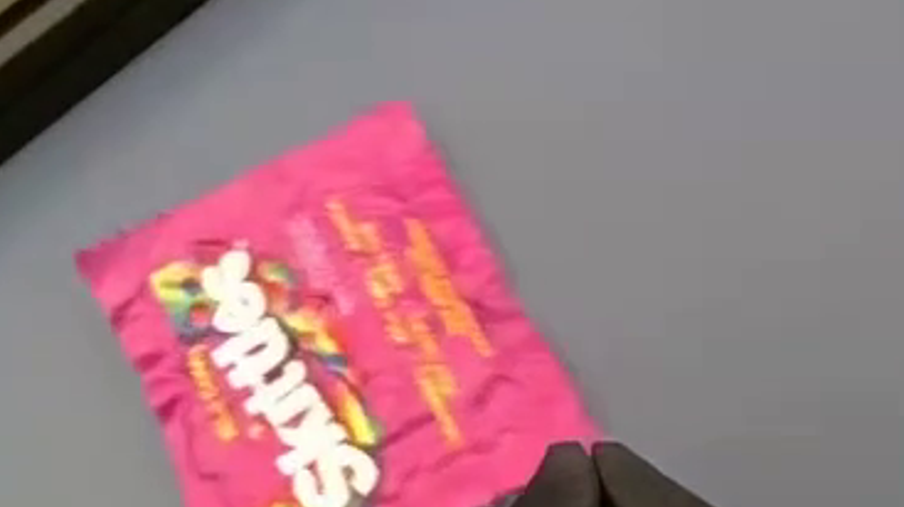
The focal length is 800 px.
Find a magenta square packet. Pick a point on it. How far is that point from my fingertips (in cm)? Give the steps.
Where the fingertips would meet: pixel (585, 493), depth ≈ 11.0 cm
Magenta square packet: pixel (360, 392), depth ≈ 14.7 cm
Forward = object depth − fingertip depth = 14.7 − 11.0 = 3.7 cm
Right of the fingertips ≈ -3.8 cm
Down from the fingertips ≈ -1.2 cm
Total distance = √(forward² + right² + down²) = √(3.7² + (-3.8)² + (-1.2)²) = 5.4 cm
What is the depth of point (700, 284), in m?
0.15
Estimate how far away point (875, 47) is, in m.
0.16
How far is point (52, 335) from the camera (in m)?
0.17
